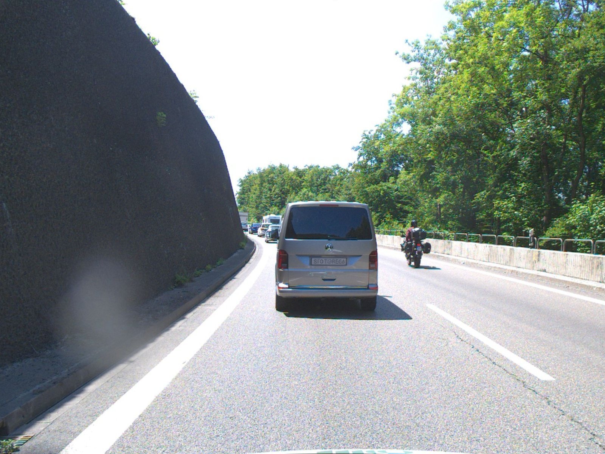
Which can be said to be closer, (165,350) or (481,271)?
(165,350)

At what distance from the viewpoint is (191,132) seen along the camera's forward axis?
23086mm

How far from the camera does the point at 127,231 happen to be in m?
10.9

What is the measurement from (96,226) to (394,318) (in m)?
4.97

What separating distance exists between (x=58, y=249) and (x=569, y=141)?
3281cm

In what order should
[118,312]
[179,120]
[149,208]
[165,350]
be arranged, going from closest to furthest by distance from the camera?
[165,350]
[118,312]
[149,208]
[179,120]

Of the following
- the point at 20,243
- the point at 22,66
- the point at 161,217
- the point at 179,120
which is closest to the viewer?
the point at 20,243

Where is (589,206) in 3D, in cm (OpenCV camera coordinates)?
(1189, -80, 2472)

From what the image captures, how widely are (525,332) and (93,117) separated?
7.87 meters

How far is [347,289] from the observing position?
401 inches

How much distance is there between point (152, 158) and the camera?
1463cm

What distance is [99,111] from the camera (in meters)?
11.2

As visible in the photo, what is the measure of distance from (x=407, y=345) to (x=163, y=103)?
495 inches

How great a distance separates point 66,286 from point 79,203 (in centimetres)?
160

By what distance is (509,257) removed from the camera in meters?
23.6

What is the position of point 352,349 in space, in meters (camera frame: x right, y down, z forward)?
(0.63, 1.47, 7.69)

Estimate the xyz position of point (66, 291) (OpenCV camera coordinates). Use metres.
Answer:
(-2.91, 0.75, 7.71)

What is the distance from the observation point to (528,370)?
6.65m

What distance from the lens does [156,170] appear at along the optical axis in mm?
14677

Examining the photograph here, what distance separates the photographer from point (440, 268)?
23099mm

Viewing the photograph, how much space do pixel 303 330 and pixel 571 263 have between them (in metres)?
12.3

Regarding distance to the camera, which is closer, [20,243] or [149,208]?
[20,243]

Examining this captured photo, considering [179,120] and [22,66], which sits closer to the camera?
[22,66]
